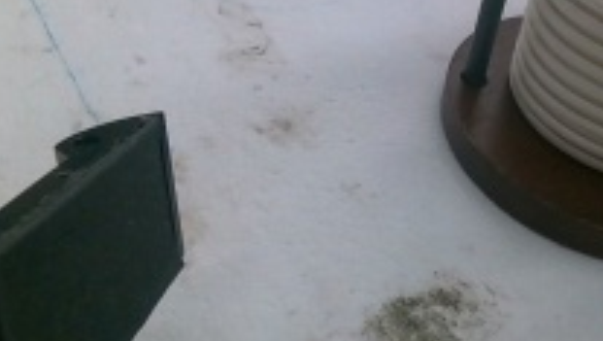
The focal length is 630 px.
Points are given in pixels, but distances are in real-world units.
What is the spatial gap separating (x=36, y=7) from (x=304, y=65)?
0.093 m

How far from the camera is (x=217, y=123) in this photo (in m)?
0.188

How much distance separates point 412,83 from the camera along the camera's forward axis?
0.672 feet

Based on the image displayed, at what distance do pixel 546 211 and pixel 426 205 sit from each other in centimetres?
3.1

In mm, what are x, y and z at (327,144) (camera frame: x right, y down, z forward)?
(8, -8, 182)

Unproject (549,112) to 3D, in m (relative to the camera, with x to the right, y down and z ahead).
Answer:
(0.068, -0.016, 0.164)

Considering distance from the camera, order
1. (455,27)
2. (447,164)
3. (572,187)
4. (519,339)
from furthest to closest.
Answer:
(455,27) → (447,164) → (572,187) → (519,339)

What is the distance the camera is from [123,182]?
8.2 centimetres

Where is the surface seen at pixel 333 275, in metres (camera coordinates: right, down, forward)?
(0.008, 0.024, 0.150)

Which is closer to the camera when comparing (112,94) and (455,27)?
(112,94)

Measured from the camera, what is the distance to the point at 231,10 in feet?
0.760

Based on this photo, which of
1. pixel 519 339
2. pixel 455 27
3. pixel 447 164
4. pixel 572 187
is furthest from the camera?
pixel 455 27

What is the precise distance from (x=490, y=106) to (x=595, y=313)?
6.6 cm

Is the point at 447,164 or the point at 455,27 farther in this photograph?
the point at 455,27

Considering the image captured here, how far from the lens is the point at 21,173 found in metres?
0.172

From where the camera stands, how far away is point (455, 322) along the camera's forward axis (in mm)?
141

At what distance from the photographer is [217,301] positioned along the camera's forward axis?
0.477 feet

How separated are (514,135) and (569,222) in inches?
1.22

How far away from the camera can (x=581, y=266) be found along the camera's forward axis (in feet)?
0.497

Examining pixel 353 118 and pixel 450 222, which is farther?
pixel 353 118

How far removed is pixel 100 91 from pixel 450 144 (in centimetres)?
10.3

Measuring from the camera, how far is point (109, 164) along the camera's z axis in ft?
0.260

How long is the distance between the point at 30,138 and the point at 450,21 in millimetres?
145
